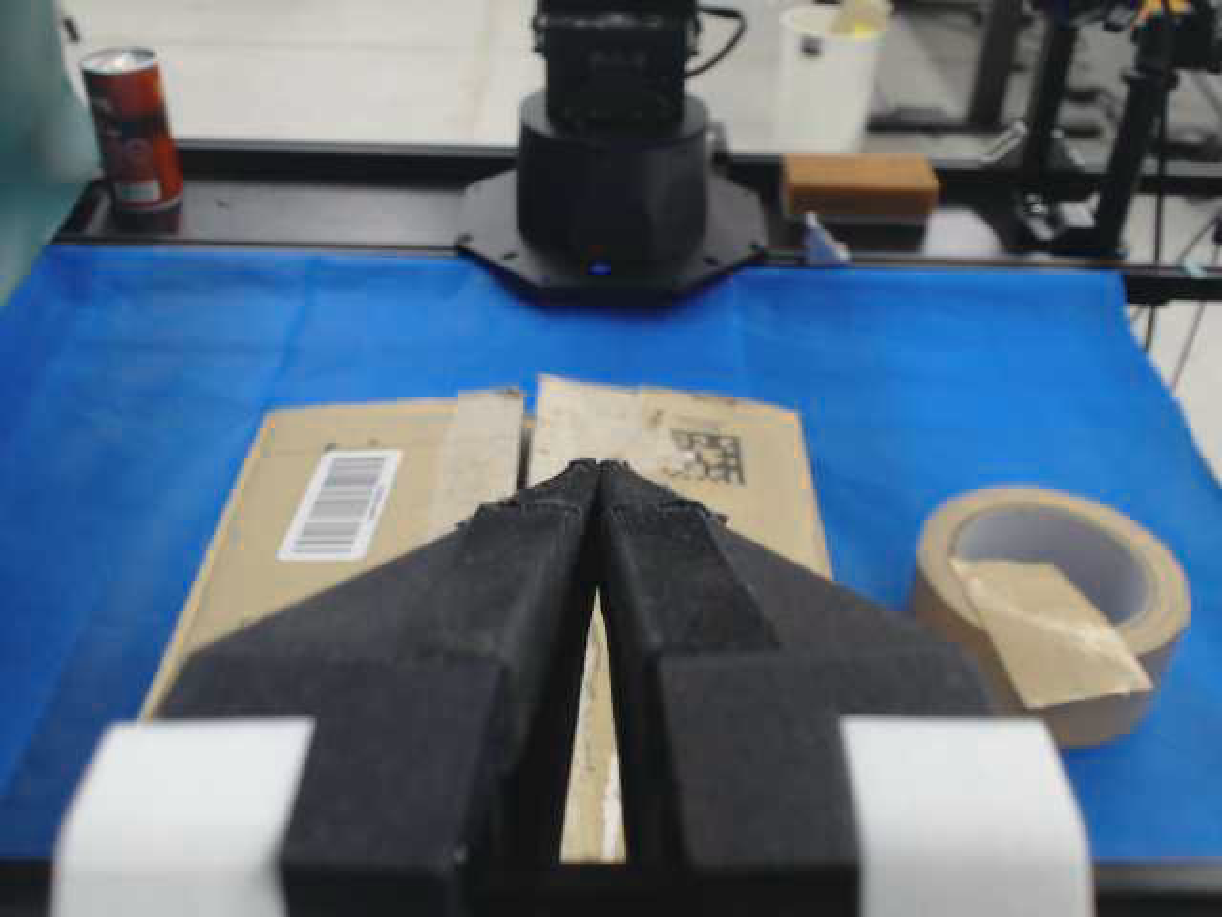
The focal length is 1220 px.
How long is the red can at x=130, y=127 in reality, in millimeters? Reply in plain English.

I'd say 120mm.

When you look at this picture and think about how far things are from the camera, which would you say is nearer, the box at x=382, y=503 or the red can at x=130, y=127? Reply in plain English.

Going with the box.

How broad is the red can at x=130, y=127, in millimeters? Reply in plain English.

Just about 49mm.

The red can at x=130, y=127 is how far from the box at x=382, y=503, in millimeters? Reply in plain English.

Roughly 612mm.

